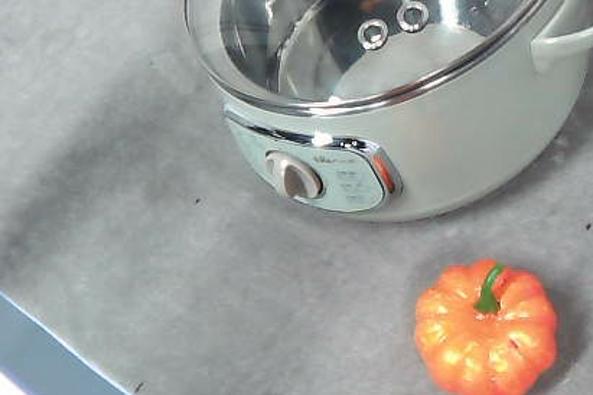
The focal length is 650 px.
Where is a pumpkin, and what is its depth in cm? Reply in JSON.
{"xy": [485, 329], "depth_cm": 35.3}
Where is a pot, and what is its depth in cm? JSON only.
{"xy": [468, 121], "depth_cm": 35.8}
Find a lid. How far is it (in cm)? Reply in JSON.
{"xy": [367, 16], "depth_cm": 51.5}
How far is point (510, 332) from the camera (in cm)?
34.9
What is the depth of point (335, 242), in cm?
47.0
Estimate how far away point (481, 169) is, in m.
0.395
